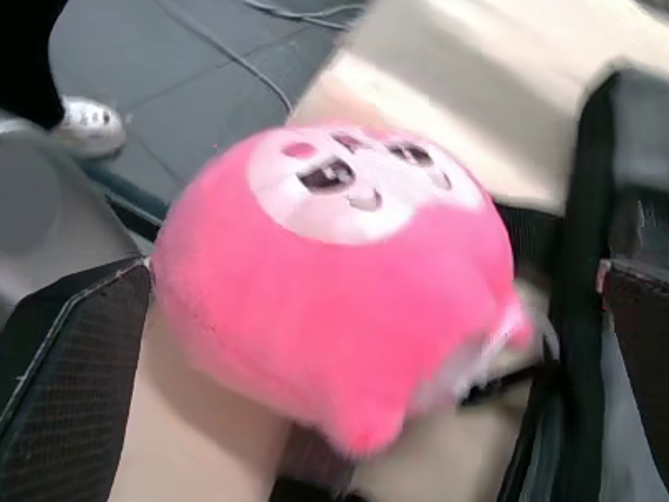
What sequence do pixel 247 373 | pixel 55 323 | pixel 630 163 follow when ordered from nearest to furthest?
pixel 55 323 < pixel 247 373 < pixel 630 163

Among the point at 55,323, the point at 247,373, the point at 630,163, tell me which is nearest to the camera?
the point at 55,323

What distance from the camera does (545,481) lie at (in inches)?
6.54

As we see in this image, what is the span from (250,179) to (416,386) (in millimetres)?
58

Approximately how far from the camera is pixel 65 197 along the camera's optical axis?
370mm

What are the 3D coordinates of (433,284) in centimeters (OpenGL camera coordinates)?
(2.1, -0.7, -13.8)

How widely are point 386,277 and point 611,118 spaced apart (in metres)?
0.157

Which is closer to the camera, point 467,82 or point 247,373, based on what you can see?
point 247,373

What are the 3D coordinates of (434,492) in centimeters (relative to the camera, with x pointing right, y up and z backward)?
(2.3, -5.7, -15.4)

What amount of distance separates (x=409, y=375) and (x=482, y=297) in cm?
2.5

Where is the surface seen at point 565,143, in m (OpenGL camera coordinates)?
(0.096, 0.045, -0.268)

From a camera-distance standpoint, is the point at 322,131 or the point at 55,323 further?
the point at 322,131

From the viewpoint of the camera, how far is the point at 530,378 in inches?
7.33

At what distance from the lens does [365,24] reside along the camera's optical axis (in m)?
0.264

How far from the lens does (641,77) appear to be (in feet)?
0.880

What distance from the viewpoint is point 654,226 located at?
0.654 feet

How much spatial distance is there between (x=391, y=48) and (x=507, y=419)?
0.509 ft

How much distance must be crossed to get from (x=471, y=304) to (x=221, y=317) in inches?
2.11

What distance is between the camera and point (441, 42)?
277mm

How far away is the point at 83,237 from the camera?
0.385 metres

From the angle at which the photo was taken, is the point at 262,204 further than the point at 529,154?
No

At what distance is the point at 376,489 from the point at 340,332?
1.64 inches

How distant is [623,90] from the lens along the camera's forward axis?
260 millimetres
